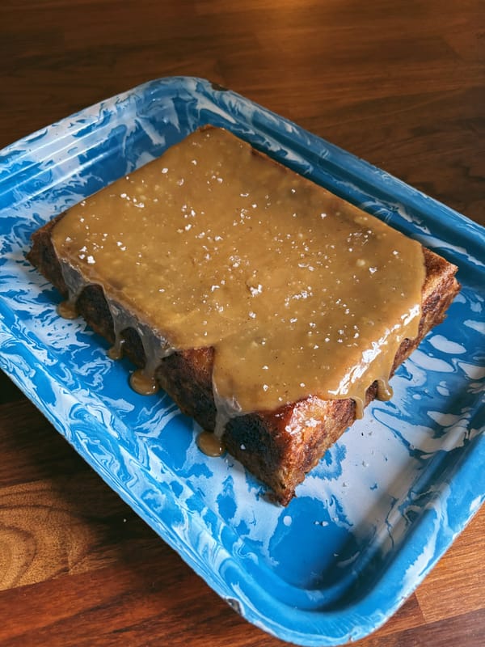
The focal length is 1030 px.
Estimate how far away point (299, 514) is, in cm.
49.8
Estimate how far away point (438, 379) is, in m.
0.551
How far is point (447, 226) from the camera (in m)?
0.598
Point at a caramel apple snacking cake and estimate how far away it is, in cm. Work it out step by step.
Pixel: (245, 298)
Edge pixels: (64, 213), (397, 365)
Span in pixels = sqrt((397 - 64)^2 + (365 - 213)^2) = 366 px
True span ≈ 19.0 cm
Depth = focal length * true span / span in pixels = 1030 * 19.0 / 366 = 53.5 cm
